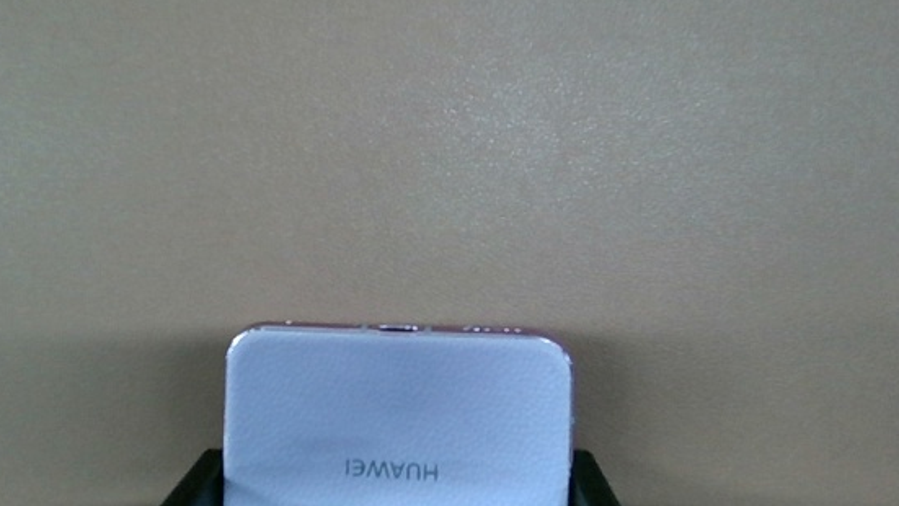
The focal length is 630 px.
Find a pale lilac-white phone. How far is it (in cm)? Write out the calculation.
Pixel: (397, 454)
Opposite edges: (225, 469), (568, 473)
Size in the image = sqrt((568 - 225)^2 + (473 - 469)^2) = 343 px
True size ≈ 7.0 cm
Depth = focal length * true size / size in the image = 630 * 7.0 / 343 = 12.9 cm
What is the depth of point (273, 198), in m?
0.15
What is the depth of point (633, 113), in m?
0.15
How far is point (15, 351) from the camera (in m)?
0.15
